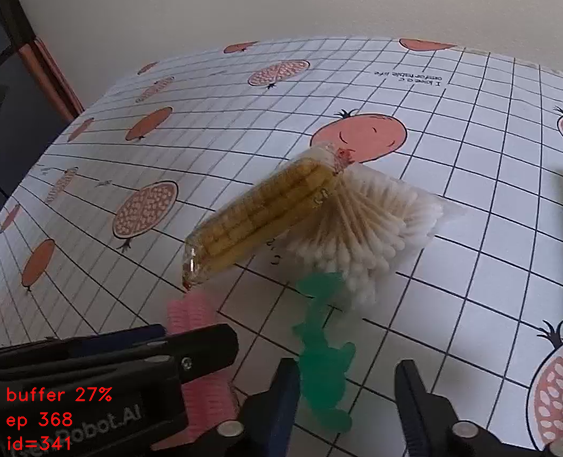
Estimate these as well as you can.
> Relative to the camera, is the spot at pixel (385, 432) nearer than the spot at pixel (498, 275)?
Yes.
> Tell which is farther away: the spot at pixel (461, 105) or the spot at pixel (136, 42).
The spot at pixel (136, 42).
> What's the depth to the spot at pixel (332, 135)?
About 9.5in.
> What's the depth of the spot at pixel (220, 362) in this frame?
About 5.0in.
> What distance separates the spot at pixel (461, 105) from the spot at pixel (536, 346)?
About 7.9in.
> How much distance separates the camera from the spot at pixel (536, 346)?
About 4.2in.
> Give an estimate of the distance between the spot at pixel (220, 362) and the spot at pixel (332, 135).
About 7.1in.
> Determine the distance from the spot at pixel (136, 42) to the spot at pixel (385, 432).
About 36.9in.
